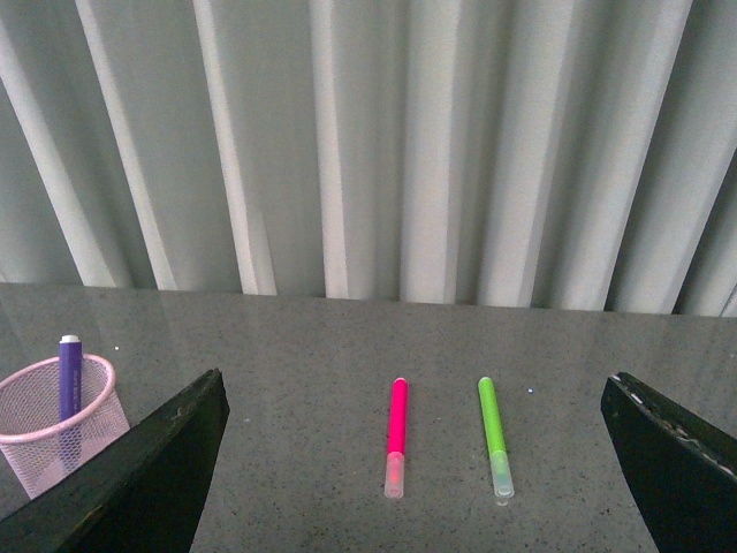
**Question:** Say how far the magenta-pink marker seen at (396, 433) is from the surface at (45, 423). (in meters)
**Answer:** Approx. 0.298 meters

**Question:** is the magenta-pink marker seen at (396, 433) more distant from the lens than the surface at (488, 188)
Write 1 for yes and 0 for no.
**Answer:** 0

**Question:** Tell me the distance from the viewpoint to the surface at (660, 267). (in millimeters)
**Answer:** Approx. 585 millimeters

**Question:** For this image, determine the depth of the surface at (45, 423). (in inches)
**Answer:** Approx. 14.9 inches

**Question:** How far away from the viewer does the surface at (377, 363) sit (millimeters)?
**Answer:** Approx. 528 millimeters

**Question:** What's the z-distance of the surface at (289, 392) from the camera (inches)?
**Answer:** Approx. 19.2 inches

